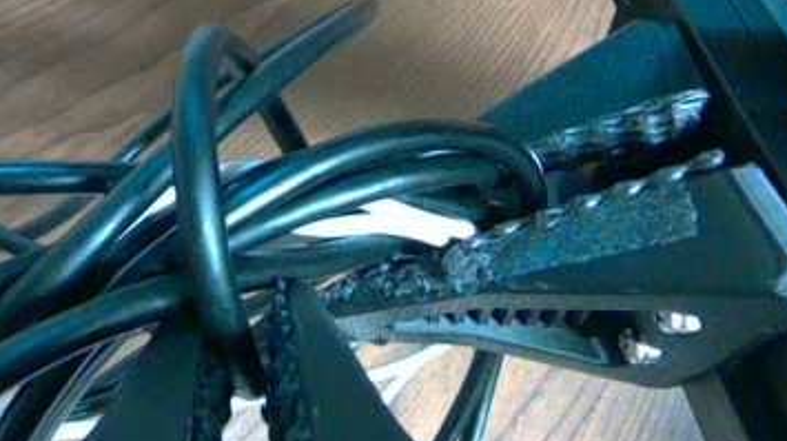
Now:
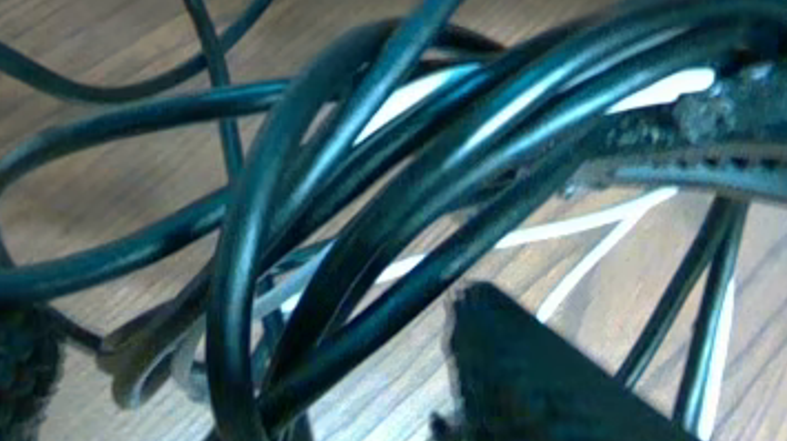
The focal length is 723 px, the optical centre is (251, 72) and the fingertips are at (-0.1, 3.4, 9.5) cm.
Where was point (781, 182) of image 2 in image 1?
[534, 335]
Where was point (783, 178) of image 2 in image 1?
[535, 330]
